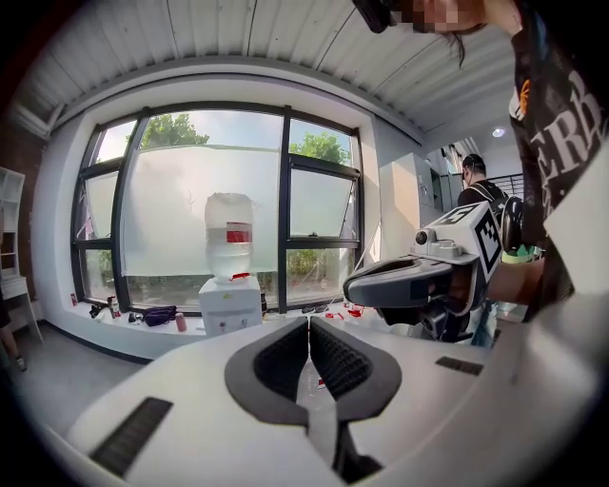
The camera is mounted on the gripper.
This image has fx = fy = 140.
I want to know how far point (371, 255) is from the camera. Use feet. 5.0 feet.
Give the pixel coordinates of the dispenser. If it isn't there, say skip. (231, 303)
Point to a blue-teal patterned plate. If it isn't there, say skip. skip
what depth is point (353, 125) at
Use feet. 5.0 feet.
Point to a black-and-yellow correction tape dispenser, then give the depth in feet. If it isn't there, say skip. skip
